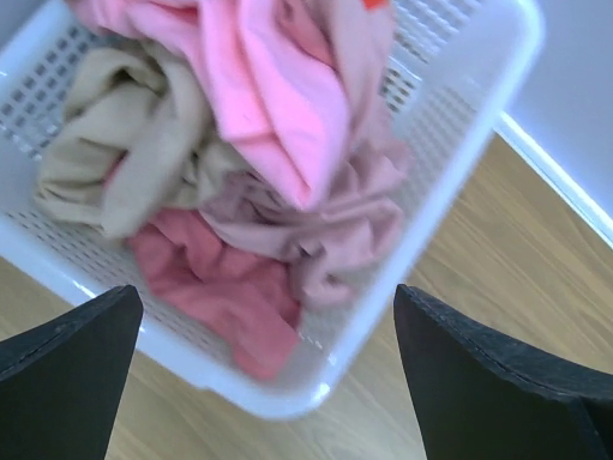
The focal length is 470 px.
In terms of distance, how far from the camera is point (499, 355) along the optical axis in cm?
9.0

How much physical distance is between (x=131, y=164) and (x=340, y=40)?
127 millimetres

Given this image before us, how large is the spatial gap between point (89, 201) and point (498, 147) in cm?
35.5

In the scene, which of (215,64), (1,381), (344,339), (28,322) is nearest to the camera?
(1,381)

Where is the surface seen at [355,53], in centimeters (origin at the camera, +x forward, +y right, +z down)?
(25.5, 2.6, -9.5)

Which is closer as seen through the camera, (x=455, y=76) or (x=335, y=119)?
(x=335, y=119)

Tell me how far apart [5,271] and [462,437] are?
352 millimetres

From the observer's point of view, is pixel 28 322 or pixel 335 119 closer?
pixel 335 119

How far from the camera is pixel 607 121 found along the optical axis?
38.2 centimetres

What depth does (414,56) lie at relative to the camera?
42.0cm

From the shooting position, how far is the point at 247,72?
0.691 ft

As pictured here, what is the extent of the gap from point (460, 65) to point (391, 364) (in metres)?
0.25

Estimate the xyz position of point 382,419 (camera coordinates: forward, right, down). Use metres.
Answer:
(0.380, 0.061, 0.155)

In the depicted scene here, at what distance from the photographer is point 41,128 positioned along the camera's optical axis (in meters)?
0.30

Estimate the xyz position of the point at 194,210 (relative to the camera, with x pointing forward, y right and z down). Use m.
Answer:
(0.295, -0.071, -0.012)

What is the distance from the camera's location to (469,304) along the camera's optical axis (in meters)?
0.41

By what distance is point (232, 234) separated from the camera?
290 mm

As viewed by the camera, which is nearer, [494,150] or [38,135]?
[38,135]

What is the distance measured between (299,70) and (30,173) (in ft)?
0.66

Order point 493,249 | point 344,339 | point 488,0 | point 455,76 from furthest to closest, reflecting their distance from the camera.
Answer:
1. point 493,249
2. point 455,76
3. point 488,0
4. point 344,339

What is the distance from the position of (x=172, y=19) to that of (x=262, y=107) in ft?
0.23

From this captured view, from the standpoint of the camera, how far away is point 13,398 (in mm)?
79

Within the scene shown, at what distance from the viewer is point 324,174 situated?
206 millimetres
